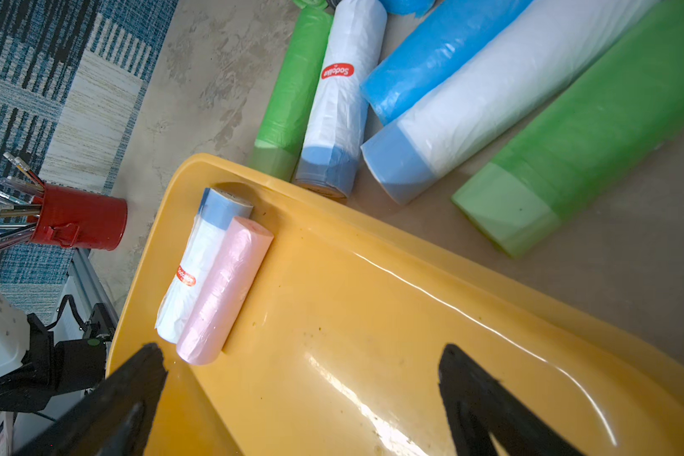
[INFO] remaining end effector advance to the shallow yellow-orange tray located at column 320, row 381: 75 millimetres
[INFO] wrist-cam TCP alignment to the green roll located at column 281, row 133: Left 19 millimetres and up 25 millimetres
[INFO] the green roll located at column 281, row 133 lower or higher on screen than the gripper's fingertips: Higher
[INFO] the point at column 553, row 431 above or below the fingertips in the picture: Below
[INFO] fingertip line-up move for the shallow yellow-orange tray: Right 15 millimetres and down 124 millimetres
